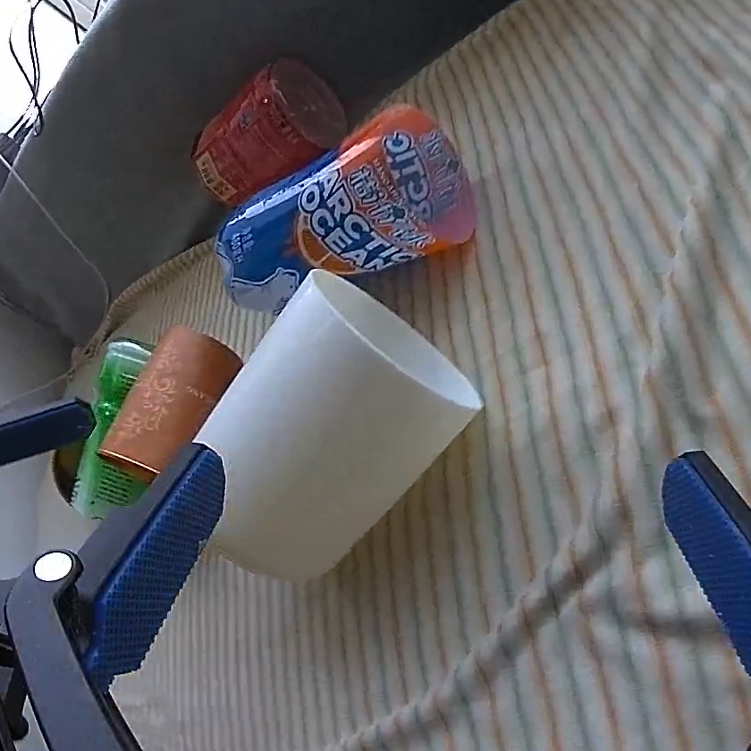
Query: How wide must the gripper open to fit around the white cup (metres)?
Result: 0.066
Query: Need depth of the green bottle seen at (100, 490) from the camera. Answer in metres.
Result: 0.273
